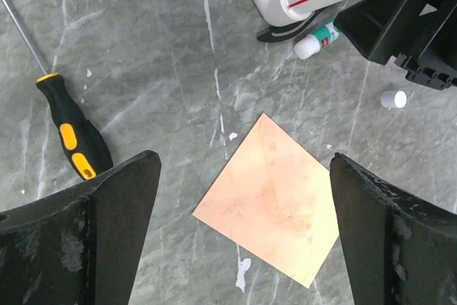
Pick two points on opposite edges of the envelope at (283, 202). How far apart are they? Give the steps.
Real size ≈ 11.2 cm
Edges: (250, 251), (314, 158)
Apparent size = sqrt((314 - 250)^2 + (251 - 158)^2) = 113 px
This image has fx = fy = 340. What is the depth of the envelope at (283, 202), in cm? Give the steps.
Distance from the camera = focal length * real size / apparent size = 340 * 11.2 / 113 = 33.7 cm
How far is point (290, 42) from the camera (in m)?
0.33
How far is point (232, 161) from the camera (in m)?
0.31
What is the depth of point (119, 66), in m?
0.26
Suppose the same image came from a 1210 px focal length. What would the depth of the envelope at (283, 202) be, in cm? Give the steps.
Distance from the camera = focal length * real size / apparent size = 1210 * 11.2 / 113 = 119.9 cm
